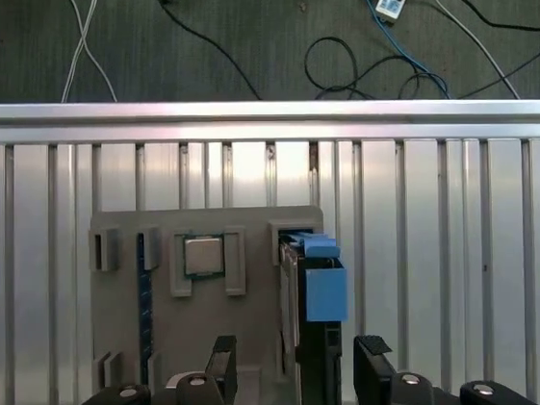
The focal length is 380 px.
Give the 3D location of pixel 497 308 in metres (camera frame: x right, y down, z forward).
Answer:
(0.212, 0.099, 0.351)

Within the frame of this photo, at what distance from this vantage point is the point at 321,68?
1.20m

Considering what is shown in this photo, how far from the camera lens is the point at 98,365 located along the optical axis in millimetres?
316

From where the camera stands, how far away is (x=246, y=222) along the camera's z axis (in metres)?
0.34

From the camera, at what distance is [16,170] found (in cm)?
34.9

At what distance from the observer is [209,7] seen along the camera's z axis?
47.28 inches

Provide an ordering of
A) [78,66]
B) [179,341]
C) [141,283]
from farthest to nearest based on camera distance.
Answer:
[78,66] → [179,341] → [141,283]

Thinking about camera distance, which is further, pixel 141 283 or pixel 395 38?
pixel 395 38

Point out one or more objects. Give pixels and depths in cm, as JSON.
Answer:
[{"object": "square chip", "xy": [202, 255], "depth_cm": 33.1}, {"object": "grey tray", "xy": [196, 315], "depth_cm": 33.8}, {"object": "slatted table", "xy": [449, 257], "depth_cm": 35.4}, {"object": "blue strip", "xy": [143, 287], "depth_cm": 32.2}]

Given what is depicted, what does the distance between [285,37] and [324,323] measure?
116.2 centimetres

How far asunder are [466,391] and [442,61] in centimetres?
130.9

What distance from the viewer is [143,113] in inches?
13.80

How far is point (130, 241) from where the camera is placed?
1.113 ft

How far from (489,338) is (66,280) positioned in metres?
0.39

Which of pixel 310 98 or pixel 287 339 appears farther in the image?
pixel 310 98

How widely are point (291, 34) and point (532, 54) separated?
784 mm

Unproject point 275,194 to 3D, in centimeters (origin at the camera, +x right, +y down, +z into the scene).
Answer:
(0.5, -0.7, 35.3)

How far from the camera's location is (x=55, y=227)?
1.152 feet
